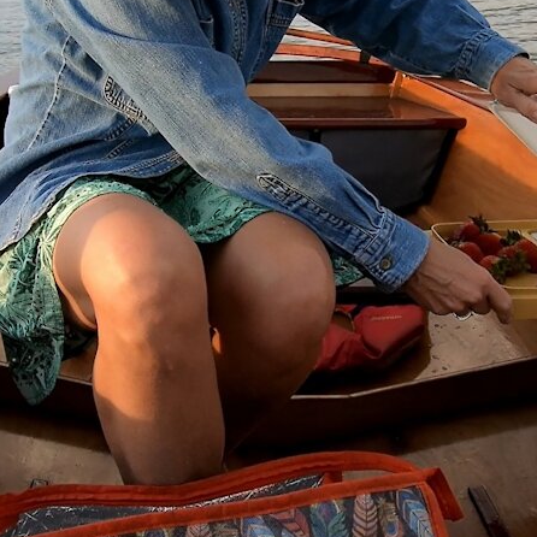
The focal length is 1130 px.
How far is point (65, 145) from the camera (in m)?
1.168
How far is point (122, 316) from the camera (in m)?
0.961
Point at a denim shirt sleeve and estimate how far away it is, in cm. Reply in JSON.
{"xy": [210, 96], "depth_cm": 106.1}
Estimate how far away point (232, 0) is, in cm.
121.3
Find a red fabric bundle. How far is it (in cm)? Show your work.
Location: (371, 337)
Edge pixels: (316, 364), (426, 316)
Apparent size = sqrt((426 - 316)^2 + (364 - 316)^2) = 120 px
Real size ≈ 17.2 cm
Depth = focal length * real size / apparent size = 1130 * 17.2 / 120 = 162.0 cm
